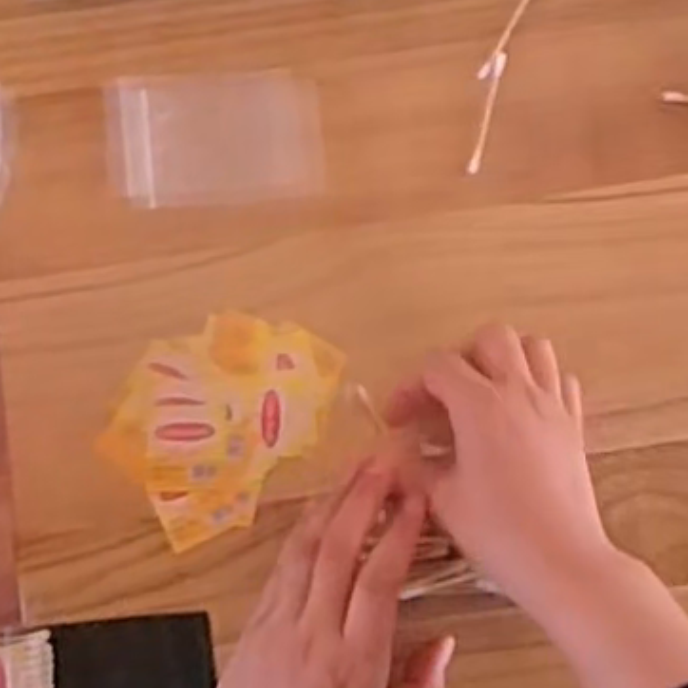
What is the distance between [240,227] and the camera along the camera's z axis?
61.1cm

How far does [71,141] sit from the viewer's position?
60.7cm

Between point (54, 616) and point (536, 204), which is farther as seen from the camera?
point (536, 204)

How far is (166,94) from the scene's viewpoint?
619mm

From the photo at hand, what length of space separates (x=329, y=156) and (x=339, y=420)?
0.143m

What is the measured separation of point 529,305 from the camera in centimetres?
61.5

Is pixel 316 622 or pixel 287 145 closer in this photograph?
pixel 316 622

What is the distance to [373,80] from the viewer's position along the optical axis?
2.078ft

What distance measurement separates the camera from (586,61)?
64.5cm

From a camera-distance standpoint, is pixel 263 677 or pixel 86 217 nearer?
pixel 263 677

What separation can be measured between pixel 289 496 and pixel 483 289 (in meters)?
0.151

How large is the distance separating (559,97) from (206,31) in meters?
0.197

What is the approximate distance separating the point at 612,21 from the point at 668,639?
1.172ft

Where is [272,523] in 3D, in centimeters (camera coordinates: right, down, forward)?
(-3.6, 9.1, 57.7)

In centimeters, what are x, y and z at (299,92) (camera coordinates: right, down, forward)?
(-2.4, -13.5, 62.6)

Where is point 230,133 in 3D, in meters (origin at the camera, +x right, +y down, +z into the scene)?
(-0.060, -0.111, 0.618)

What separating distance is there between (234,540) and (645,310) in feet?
0.816

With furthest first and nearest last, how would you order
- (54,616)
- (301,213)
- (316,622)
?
(301,213) → (54,616) → (316,622)

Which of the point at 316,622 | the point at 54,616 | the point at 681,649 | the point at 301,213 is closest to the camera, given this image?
the point at 681,649

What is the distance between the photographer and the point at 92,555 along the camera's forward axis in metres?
0.567

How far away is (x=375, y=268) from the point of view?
2.022 ft

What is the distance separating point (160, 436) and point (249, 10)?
0.240 m

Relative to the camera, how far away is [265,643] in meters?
0.520
